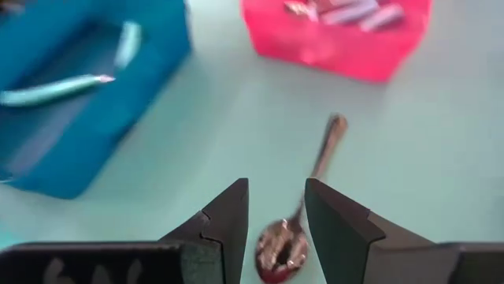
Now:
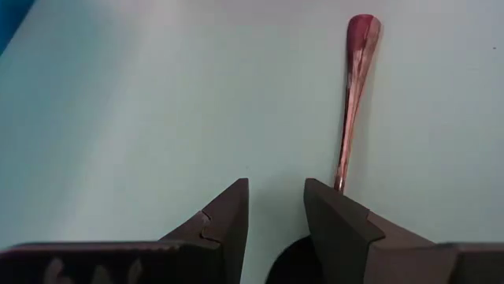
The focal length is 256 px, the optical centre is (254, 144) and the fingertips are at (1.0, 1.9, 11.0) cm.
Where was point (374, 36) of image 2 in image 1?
[342, 130]
